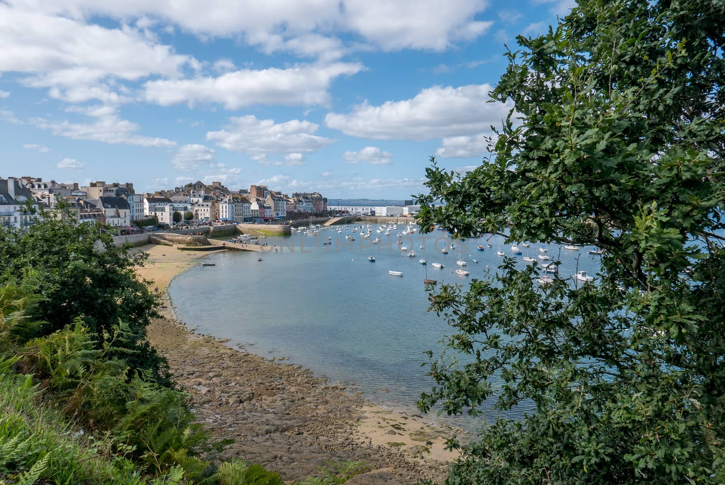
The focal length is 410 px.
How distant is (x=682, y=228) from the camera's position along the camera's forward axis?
3881 mm

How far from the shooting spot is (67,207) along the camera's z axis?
13703 millimetres

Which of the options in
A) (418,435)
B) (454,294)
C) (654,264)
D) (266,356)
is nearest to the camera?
(654,264)

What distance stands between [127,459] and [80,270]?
8157mm

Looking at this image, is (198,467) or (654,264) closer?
(654,264)

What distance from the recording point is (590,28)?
659 centimetres

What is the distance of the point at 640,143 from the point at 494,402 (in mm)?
15919

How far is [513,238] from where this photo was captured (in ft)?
16.2

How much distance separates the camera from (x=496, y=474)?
554 centimetres

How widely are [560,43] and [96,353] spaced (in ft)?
29.6

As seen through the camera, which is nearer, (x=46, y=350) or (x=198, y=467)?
(x=198, y=467)

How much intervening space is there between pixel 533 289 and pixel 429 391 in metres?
14.3

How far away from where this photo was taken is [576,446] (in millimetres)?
4941

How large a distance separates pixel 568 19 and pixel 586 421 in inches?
238

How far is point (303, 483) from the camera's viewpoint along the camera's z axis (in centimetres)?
666

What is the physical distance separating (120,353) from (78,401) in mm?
5327

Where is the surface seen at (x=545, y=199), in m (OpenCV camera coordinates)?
(1.87, -0.44, 4.23)

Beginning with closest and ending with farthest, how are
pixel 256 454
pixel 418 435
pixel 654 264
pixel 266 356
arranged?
pixel 654 264 < pixel 256 454 < pixel 418 435 < pixel 266 356

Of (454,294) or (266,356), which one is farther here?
(266,356)

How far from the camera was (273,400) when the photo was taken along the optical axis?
18031 millimetres

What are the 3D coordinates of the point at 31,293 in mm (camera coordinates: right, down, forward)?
(-6998, 1070, 8781)

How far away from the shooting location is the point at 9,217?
48875 millimetres

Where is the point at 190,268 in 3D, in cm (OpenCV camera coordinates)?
(-2318, 346, 5606)
